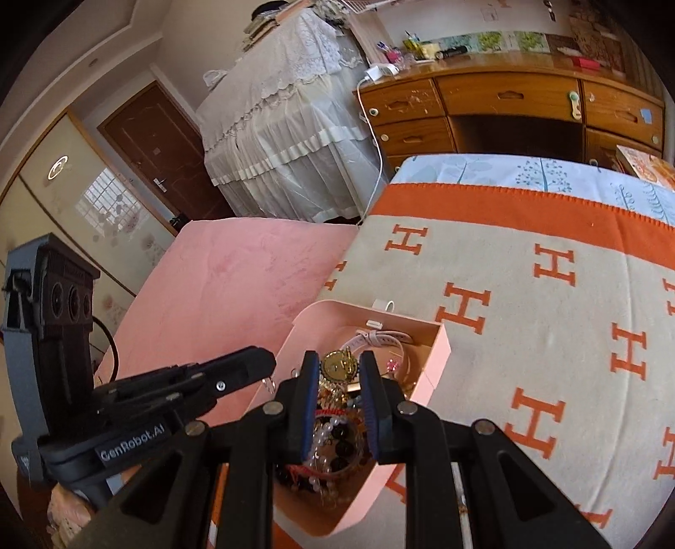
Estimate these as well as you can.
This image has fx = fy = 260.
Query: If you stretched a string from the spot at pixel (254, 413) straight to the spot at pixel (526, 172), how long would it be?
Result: 40.1 centimetres.
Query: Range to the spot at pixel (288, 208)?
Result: 154.3 centimetres.
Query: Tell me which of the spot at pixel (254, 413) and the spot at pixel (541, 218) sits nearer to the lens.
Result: The spot at pixel (254, 413).
